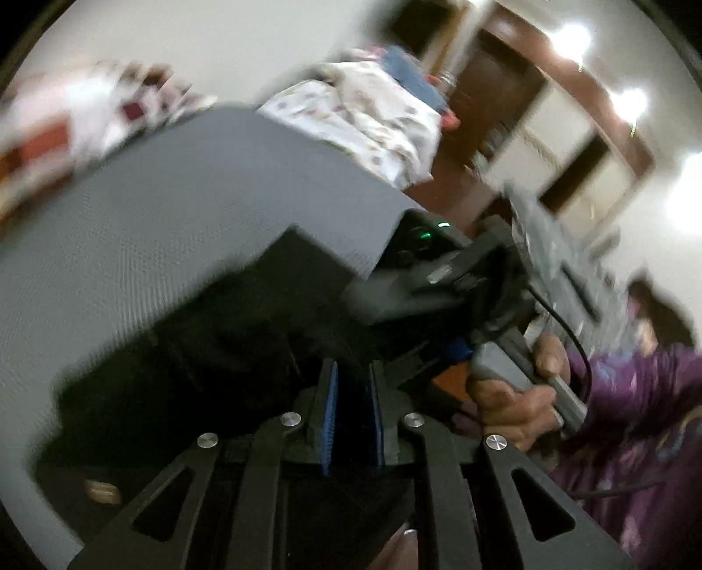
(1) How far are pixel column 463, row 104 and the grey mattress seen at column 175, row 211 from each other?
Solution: Approx. 352.2 centimetres.
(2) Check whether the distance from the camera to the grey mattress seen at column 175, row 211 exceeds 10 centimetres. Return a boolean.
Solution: True
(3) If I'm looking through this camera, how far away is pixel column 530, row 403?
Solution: Approx. 13.1 centimetres.
